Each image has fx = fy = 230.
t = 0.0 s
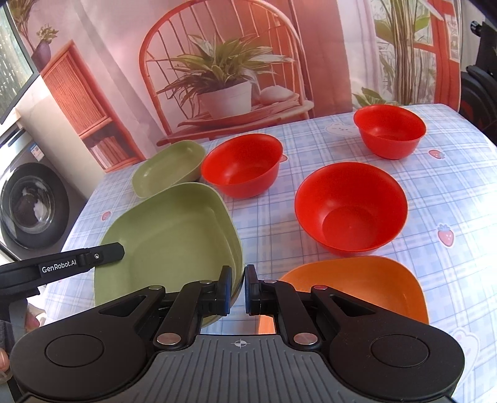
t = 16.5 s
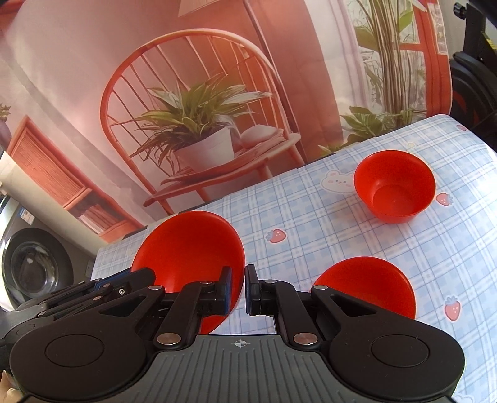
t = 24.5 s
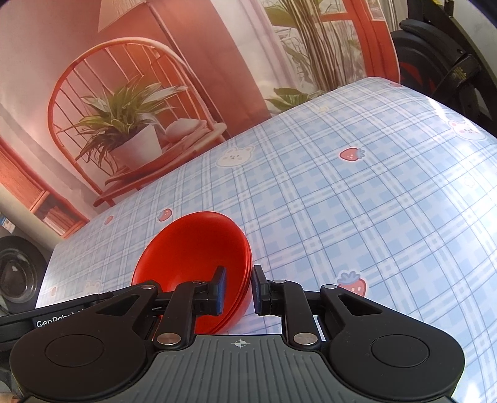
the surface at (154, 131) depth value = 19.9 inches.
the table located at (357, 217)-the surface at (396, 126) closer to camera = The table located at (357, 217).
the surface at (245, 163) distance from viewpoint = 12.6 inches.
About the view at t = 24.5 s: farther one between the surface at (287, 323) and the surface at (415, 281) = The surface at (415, 281).
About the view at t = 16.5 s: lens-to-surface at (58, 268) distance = 40.5 inches.
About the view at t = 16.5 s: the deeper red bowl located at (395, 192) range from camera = 11.1 inches.
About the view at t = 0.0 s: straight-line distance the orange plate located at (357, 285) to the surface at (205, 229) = 5.7 inches.
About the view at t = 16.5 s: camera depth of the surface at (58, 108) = 14.6 inches.
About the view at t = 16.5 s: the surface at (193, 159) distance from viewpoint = 21.3 inches.
